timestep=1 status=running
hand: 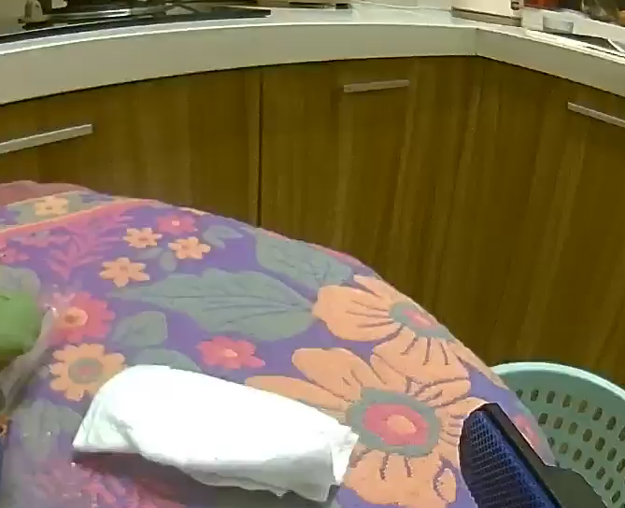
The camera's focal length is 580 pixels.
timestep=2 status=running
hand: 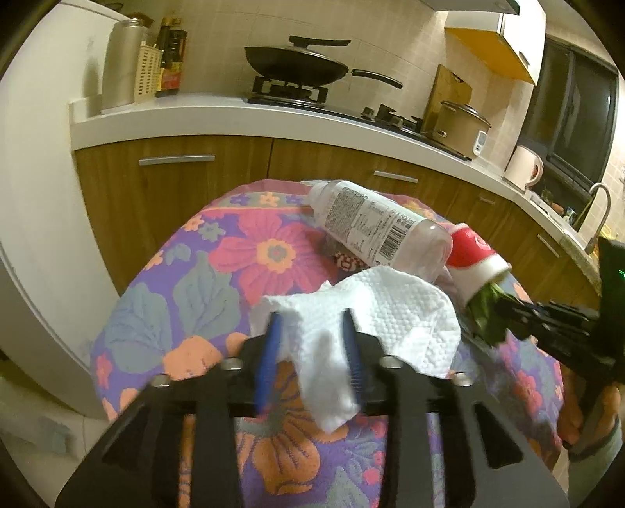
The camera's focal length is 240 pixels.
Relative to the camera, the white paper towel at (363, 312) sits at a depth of 12.9 cm.
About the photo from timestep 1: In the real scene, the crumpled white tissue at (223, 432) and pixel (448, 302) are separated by 99.3 cm, point to point.
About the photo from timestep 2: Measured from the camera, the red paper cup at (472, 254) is 20.9 cm away.
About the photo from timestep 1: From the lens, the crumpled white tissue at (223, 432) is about 20.5 cm away.
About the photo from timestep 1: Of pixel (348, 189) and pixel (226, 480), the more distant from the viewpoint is pixel (348, 189).
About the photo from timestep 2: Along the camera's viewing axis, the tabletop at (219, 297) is 18.0 cm out.
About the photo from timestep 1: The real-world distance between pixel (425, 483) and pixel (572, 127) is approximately 78.0 cm.
